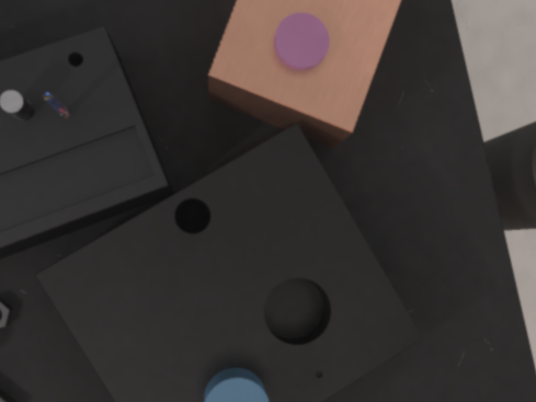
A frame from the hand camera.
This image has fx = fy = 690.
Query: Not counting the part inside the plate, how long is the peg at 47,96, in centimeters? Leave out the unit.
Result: 4.8
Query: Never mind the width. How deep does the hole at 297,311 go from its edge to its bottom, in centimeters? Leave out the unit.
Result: 3.3
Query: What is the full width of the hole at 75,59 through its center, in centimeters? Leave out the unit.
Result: 0.9
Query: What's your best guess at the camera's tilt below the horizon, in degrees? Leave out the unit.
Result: 84
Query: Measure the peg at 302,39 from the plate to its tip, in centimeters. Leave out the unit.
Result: 0.7
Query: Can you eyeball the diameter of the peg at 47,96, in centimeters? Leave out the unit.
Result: 0.4
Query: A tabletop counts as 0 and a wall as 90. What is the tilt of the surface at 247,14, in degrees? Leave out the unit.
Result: 0
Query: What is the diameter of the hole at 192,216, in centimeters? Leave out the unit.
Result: 2.3
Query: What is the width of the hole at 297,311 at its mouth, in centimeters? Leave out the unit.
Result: 4.3
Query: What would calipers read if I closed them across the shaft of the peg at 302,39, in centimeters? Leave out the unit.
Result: 3.4
